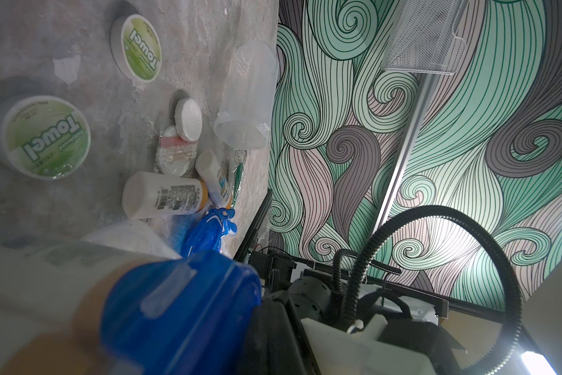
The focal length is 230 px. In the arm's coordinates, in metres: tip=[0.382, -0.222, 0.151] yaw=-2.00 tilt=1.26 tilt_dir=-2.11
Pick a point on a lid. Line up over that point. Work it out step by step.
Lid: at (45, 137)
Where the gripper would land: (23, 231)
Offset right in the image ≈ 0.028 m
Offset up in the image ≈ 0.046 m
Image right, in the arm's axes = (cos(yaw), sin(yaw)) = (cos(-2.00), sin(-2.00)) = (-0.416, -0.909)
Image up, in the arm's axes = (-sin(yaw), cos(yaw)) = (0.909, -0.416)
Move = offset right * image right + offset up * image up = 0.028 * (-0.416, -0.909) + 0.046 * (0.909, -0.416) = (0.030, -0.045) m
Target = tip + move = (0.382, -0.222) + (0.030, -0.045) = (0.412, -0.267) m
Length of the move = sqrt(0.030^2 + (-0.045)^2) = 0.054 m
Lined up already (within 0.02 m)? 0.054 >= 0.02, so no
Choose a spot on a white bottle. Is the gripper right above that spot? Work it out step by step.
White bottle: at (155, 194)
Where the gripper would land: (23, 231)
Offset right in the image ≈ 0.076 m
Offset up in the image ≈ -0.022 m (measured in the arm's xy plane; from this camera angle, the point appears above the landing spot)
Image right, in the arm's axes = (cos(yaw), sin(yaw)) = (cos(-2.00), sin(-2.00)) = (-0.416, -0.909)
Image up, in the arm's axes = (-sin(yaw), cos(yaw)) = (0.909, -0.416)
Move = offset right * image right + offset up * image up = 0.076 * (-0.416, -0.909) + (-0.022) * (0.909, -0.416) = (-0.052, -0.060) m
Target = tip + move = (0.382, -0.222) + (-0.052, -0.060) = (0.330, -0.282) m
Length of the move = sqrt((-0.052)^2 + (-0.060)^2) = 0.079 m
Lined up (within 0.02 m)? 0.079 >= 0.02, so no
